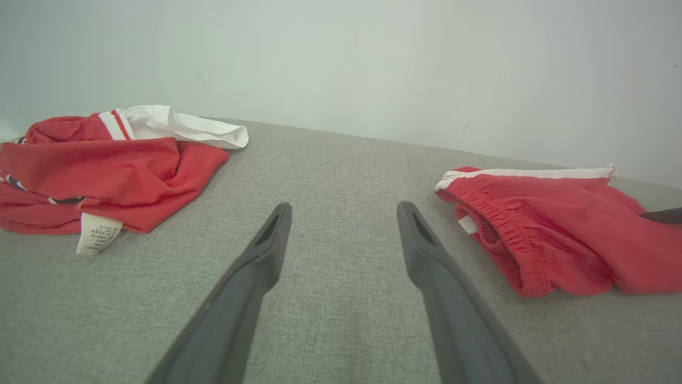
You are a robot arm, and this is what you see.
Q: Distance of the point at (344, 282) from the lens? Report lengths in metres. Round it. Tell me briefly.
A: The point at (344, 282) lies at roughly 0.19 m from the camera.
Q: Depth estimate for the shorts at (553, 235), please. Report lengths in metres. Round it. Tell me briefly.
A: The estimated depth of the shorts at (553, 235) from the camera is 0.19 m.
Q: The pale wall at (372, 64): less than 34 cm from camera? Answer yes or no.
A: no
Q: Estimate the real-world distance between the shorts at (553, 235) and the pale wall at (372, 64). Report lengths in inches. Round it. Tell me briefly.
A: The 3D distance between the shorts at (553, 235) and the pale wall at (372, 64) comes to 19 in.
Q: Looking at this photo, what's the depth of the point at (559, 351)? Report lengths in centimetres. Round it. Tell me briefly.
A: The estimated depth of the point at (559, 351) from the camera is 17 cm.
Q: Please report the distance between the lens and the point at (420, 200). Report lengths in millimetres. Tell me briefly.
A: Relative to the camera, the point at (420, 200) sits at a depth of 275 mm.
